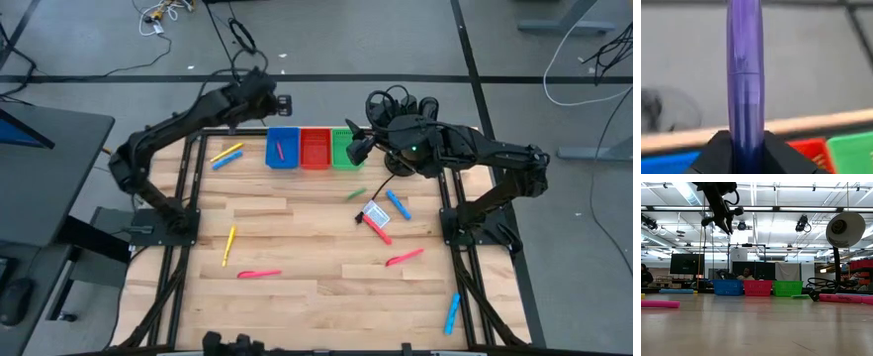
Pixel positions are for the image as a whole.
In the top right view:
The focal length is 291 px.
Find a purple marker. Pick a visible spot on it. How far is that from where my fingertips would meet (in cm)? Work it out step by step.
Where the fingertips would meet: at (747, 146), depth ≈ 11.0 cm
Purple marker: at (745, 67), depth ≈ 9.2 cm
Forward = object depth - fingertip depth = 9.2 - 11.0 = -1.8 cm
Right of the fingertips ≈ -0.2 cm
Down from the fingertips ≈ -2.8 cm
Total distance = √(forward² + right² + down²) = √((-1.8)² + (-0.2)² + (-2.8)²) = 3.3 cm
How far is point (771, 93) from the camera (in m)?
1.467
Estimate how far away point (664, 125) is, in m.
1.264
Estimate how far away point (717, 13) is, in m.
1.614
